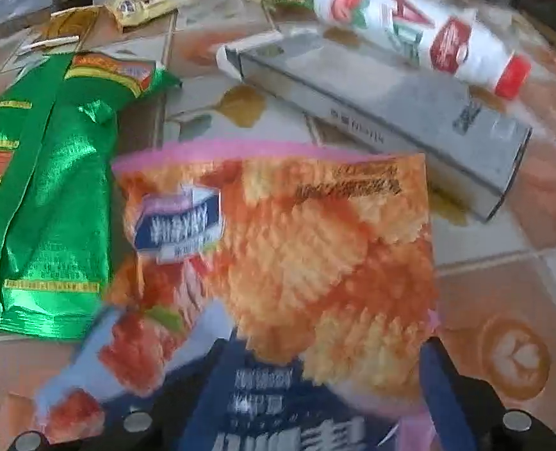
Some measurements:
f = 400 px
1. From this vantage point, how far off is the tabletop at (518, 284) (millimeters)?
174mm
2. What is the distance between the camera and the pink chip bag at (289, 252) (millimeters)?
141mm
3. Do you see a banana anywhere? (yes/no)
No
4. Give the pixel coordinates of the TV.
This image doesn't seem to have a TV in it.
